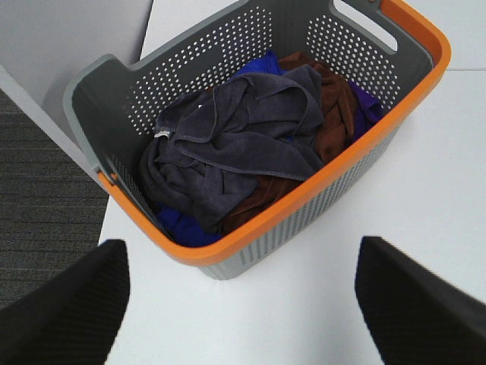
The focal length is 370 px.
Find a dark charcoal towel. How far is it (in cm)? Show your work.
Location: (233, 129)
Opposite edges: (144, 190), (320, 97)
Apparent size = sqrt((320 - 144)^2 + (190 - 97)^2) = 199 px
Actual size: about 26.5 cm
Depth = focal length * actual size / apparent size = 370 * 26.5 / 199 = 49.3 cm
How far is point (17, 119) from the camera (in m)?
1.547
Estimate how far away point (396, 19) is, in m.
0.438
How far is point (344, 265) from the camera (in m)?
0.489
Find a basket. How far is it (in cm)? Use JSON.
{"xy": [114, 100], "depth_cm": 46.4}
